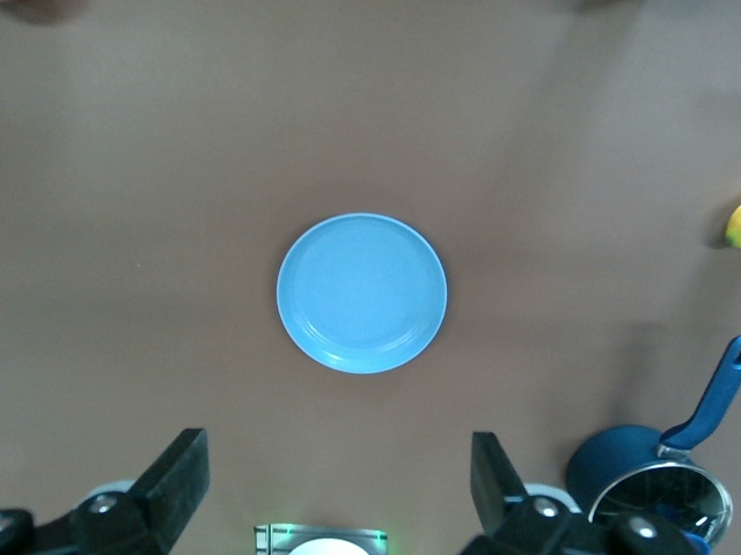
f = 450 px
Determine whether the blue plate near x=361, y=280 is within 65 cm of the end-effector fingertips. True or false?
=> true
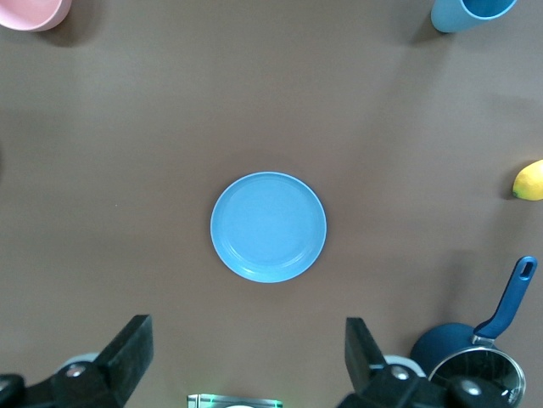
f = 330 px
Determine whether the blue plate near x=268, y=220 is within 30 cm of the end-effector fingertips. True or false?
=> false
